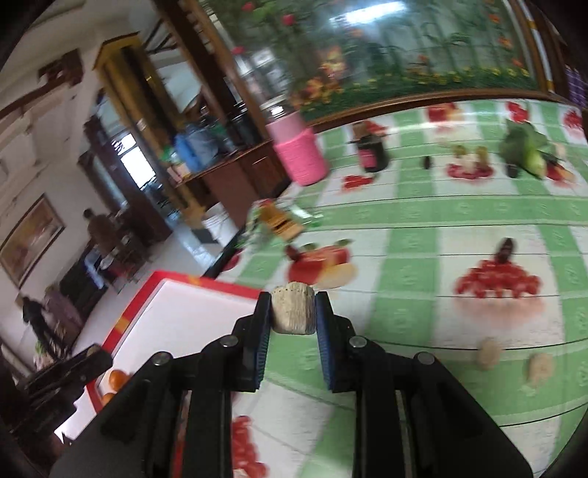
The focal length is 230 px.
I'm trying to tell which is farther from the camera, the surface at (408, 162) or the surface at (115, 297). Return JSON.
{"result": "surface at (115, 297)"}

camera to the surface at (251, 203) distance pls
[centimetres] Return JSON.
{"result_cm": 158}

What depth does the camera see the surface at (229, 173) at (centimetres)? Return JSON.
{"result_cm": 144}

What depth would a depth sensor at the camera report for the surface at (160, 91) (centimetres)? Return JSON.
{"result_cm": 152}

